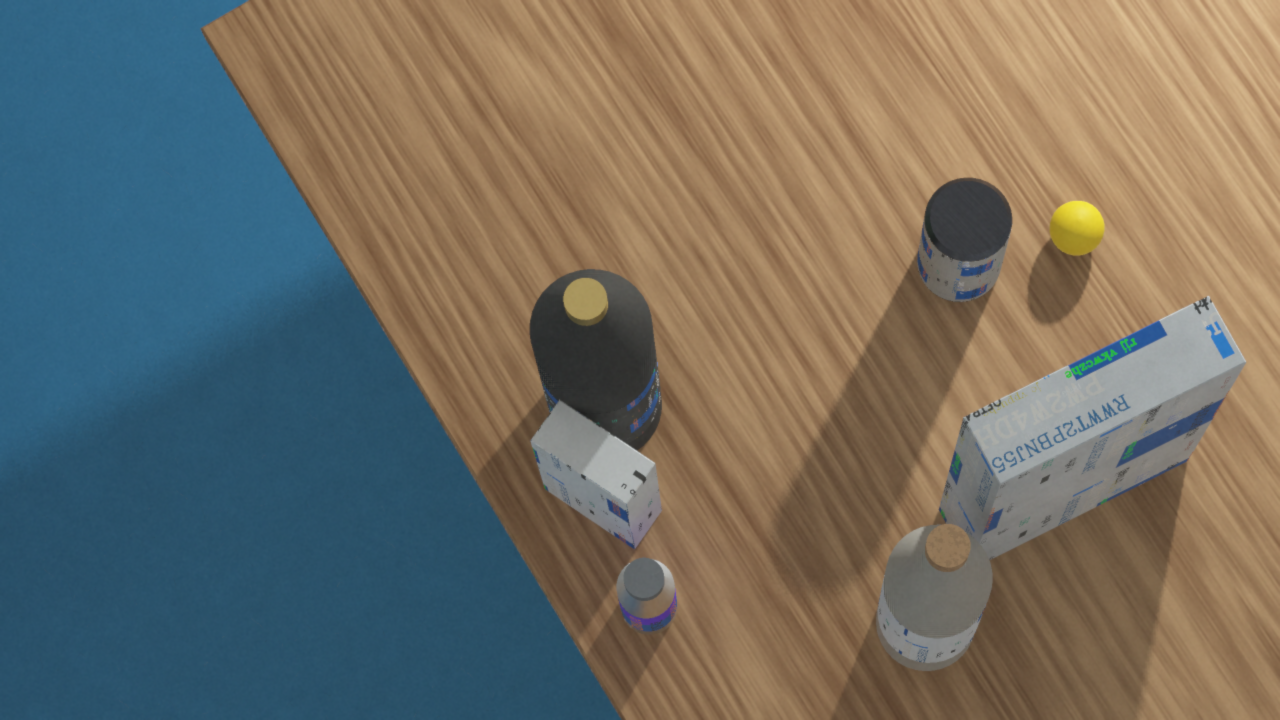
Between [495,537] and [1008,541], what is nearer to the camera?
[1008,541]

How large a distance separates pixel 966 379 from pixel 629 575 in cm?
33.6

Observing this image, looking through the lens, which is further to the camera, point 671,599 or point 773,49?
point 773,49

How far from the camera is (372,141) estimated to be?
256.7 cm

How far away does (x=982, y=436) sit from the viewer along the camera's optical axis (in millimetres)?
2174

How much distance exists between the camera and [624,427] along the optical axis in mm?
2404

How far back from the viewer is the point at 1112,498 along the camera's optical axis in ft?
8.11

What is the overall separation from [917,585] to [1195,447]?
0.31 meters

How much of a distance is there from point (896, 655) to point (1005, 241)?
0.32m

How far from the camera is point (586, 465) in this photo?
2322mm

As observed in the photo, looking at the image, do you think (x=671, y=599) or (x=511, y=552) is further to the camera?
(x=511, y=552)

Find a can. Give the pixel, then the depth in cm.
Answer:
(964,239), 240.2 cm

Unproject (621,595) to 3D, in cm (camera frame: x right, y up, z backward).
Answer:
(-1.4, -17.5, -237.5)

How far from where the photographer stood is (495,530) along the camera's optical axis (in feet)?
11.04

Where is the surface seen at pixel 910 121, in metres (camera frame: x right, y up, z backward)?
(0.216, 0.190, -2.555)

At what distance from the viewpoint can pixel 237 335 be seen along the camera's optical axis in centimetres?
343.0

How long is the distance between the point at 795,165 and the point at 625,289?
1.078 ft

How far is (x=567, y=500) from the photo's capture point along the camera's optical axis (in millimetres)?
2469

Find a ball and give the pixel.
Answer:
(1076, 228)
